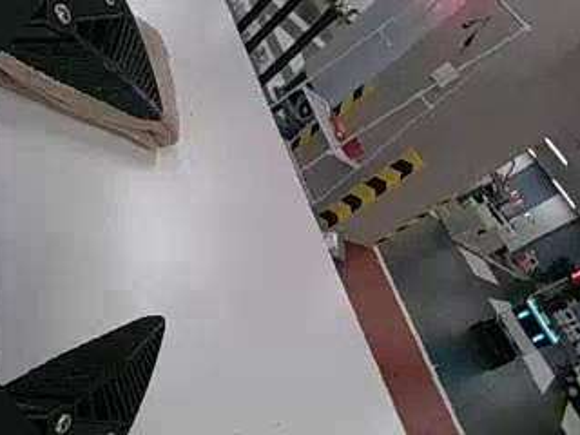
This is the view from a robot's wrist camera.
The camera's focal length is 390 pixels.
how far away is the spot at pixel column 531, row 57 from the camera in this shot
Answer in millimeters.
1922 millimeters.
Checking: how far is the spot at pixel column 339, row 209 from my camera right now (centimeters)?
249.8 centimeters.
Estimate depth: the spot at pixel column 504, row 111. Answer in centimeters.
208.2 centimeters.
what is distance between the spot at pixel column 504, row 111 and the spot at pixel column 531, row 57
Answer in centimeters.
29.5 centimeters.
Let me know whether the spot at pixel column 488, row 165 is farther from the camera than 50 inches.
Yes.
